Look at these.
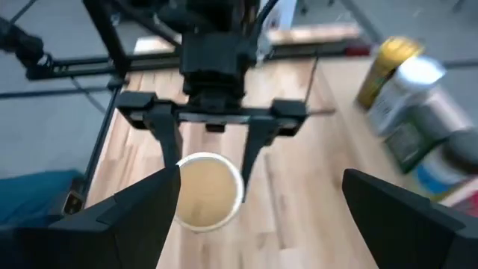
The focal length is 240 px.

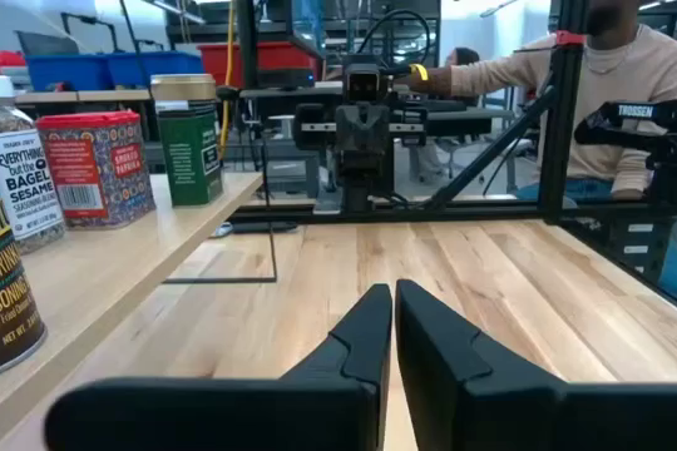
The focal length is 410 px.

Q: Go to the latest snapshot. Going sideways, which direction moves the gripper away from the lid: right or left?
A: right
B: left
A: A
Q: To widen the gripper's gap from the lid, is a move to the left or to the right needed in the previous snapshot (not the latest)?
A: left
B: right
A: A
